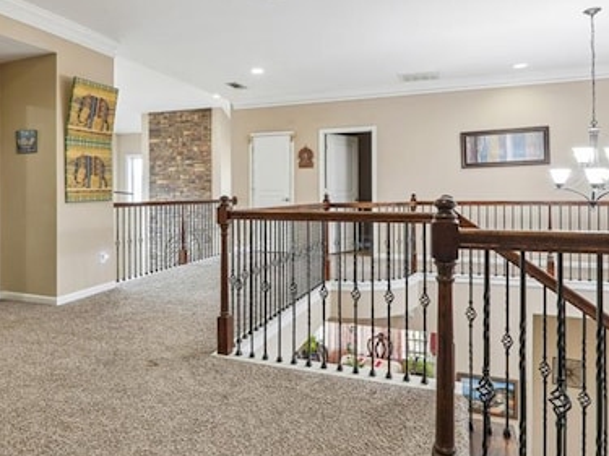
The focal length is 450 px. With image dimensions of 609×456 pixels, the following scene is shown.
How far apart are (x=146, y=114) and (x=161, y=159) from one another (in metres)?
1.06

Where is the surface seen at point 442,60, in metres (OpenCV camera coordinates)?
(1.66, -2.06, 5.48)

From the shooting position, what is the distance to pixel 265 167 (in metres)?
7.47

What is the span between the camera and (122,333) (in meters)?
3.45

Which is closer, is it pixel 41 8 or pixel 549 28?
pixel 41 8

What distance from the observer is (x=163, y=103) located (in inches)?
328

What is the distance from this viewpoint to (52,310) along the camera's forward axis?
157 inches

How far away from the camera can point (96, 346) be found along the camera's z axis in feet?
10.4

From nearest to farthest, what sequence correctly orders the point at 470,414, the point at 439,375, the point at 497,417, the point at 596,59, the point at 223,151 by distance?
the point at 439,375
the point at 470,414
the point at 596,59
the point at 497,417
the point at 223,151

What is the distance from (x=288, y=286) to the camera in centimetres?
487

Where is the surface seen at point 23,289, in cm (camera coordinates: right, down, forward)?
(-272, 58, 428)

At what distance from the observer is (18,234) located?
4.24 metres

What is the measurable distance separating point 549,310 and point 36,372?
5.43 m

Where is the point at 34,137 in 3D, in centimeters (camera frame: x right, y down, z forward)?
(-258, -88, 409)

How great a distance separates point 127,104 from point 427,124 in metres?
5.58

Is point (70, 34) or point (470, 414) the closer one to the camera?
point (470, 414)

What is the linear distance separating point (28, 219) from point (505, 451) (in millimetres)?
4209

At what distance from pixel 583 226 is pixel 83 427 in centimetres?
621

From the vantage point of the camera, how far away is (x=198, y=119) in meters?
8.86

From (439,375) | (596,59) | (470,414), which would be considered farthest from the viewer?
(596,59)

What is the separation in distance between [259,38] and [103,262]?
285cm

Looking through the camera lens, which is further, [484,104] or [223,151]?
[223,151]

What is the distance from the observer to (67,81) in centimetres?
405
